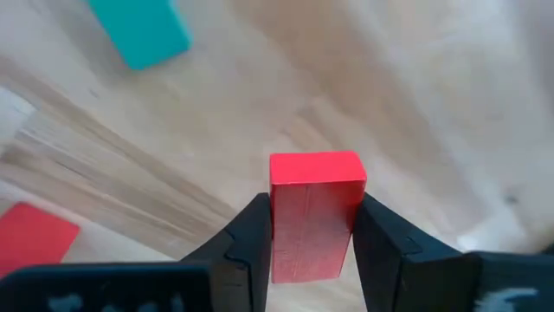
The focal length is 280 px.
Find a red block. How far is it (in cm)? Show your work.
Pixel: (318, 178)
Edge pixels: (272, 218), (354, 216)
Size in the image = √((354 - 272)² + (218 - 216)²) = 82 px
True size ≈ 2.7 cm
Depth = focal length × true size / size in the image = 280 × 2.7 / 82 = 9.2 cm
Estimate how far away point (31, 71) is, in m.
0.111
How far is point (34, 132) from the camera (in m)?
0.123
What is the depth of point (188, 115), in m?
0.132
